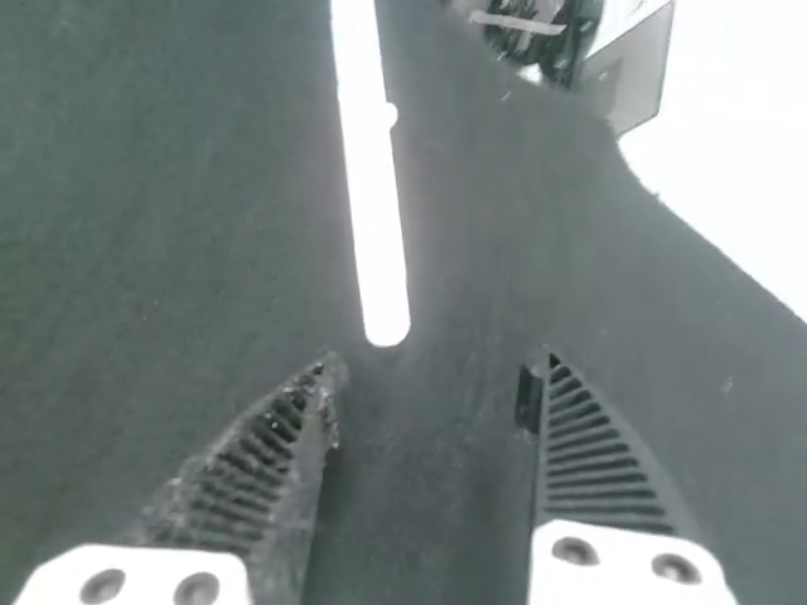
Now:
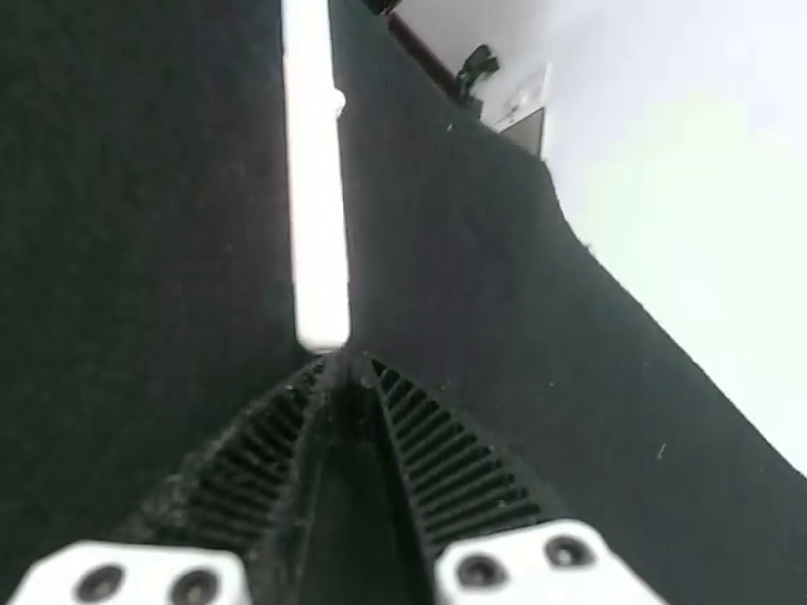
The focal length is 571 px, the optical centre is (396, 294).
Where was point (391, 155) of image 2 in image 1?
[447, 135]
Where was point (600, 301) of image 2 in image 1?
[669, 248]
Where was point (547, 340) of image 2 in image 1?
[604, 292]
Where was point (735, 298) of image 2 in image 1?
out of view
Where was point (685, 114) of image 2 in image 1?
out of view
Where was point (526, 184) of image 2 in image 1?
[590, 139]
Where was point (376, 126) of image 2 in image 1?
[433, 109]
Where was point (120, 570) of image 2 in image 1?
on the gripper
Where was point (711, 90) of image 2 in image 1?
out of view
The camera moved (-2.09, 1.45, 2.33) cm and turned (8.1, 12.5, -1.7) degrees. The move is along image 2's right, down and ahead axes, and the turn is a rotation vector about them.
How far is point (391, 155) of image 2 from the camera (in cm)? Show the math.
In image 1: (447, 135)
Lens distortion: small
Without the rotation = (447, 135) rotated by (-8.1, -12.5, 1.7) degrees = (325, 219)
Disparity in x = 325 − 391 = -66 px
Pixels from centre = 325 − 396 = -71 px
Depth = (focal length × move right − pixels from centre × move ahead) / disparity = (571 × (-2.09) − (-71) × 2.33) / (-66) = (-1193.39 − (-165.43)) / (-66) = -1027.96 / (-66) = 15.6 cm
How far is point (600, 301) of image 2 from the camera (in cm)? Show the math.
In image 1: (669, 248)
Lens distortion: small
Without the rotation = (669, 248) rotated by (-8.1, -12.5, 1.7) degrees = (528, 335)
Disparity in x = 528 − 600 = -72 px
Pixels from centre = 528 − 396 = 132 px
Depth = (focal length × move right − pixels from centre × move ahead) / disparity = (571 × (-2.09) − 132 × 2.33) / (-72) = (-1193.39 − 307.56) / (-72) = -1500.95 / (-72) = 20.8 cm
